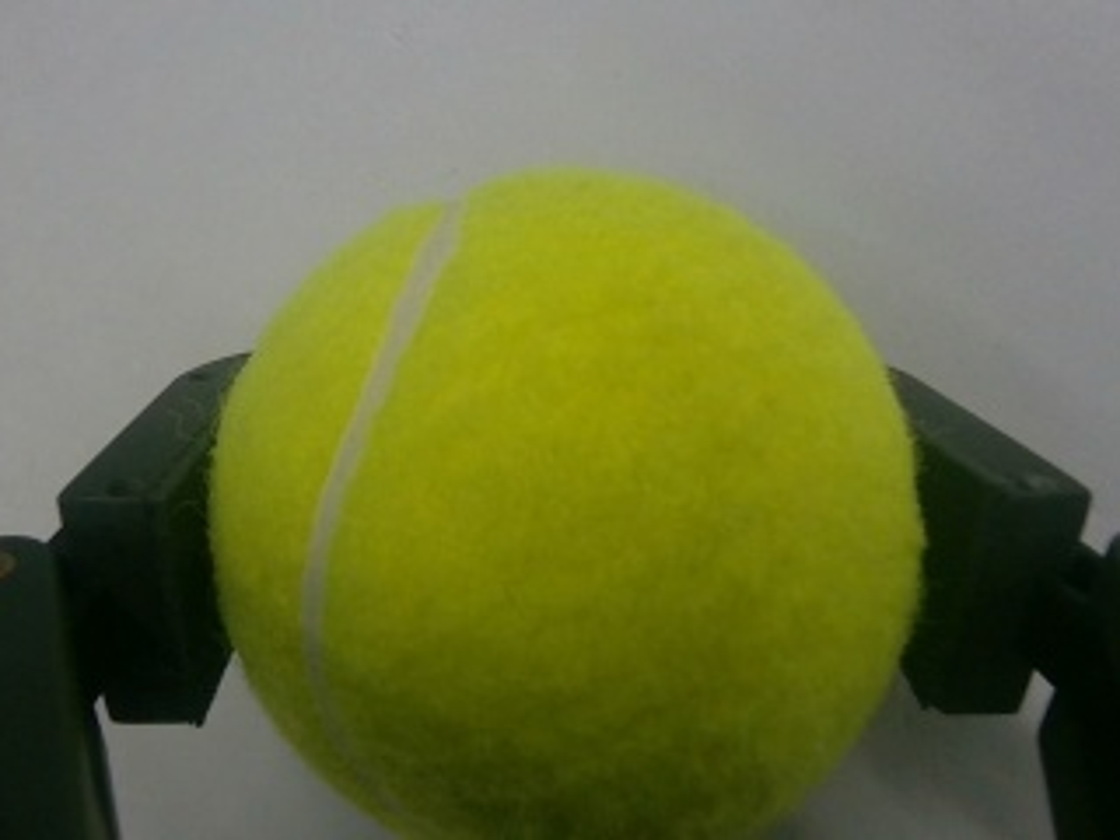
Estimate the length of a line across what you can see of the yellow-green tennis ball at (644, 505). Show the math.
Real size ≈ 6.5 cm
Endpoints: (211, 505), (915, 505)
Apparent size = 915 − 211 = 704 px
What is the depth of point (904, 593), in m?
0.070
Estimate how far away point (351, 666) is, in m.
0.061
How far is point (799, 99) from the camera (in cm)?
12.0
